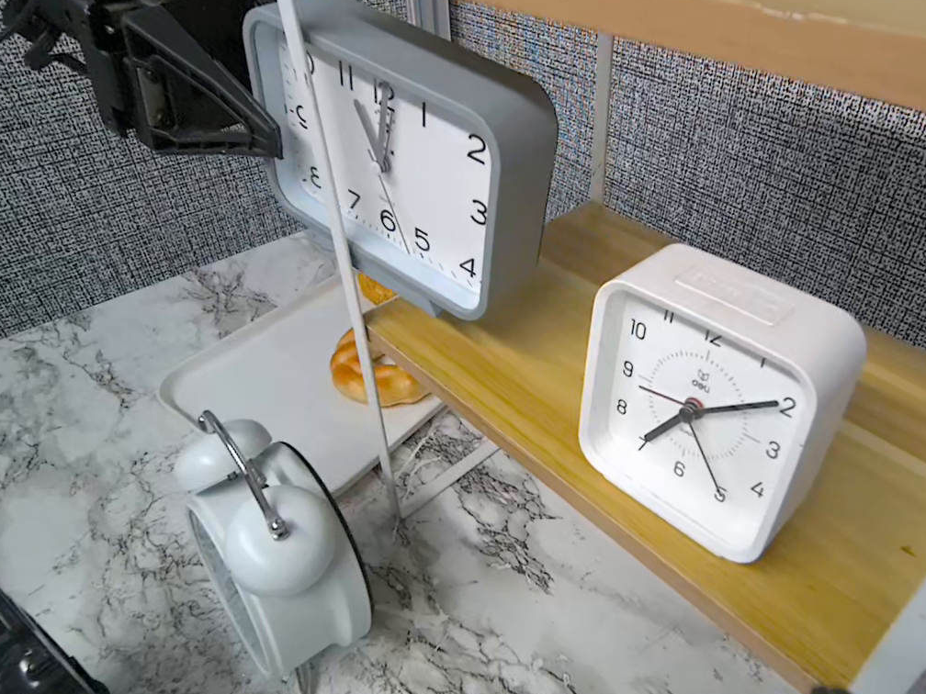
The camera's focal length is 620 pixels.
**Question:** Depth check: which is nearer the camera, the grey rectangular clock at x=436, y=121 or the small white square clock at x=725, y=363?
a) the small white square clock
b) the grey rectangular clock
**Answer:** a) the small white square clock

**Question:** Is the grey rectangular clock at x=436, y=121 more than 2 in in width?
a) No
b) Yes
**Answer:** b) Yes

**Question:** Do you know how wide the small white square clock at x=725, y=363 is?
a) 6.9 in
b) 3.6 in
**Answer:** b) 3.6 in

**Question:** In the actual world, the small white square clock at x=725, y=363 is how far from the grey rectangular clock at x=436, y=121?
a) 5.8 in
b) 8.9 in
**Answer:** a) 5.8 in

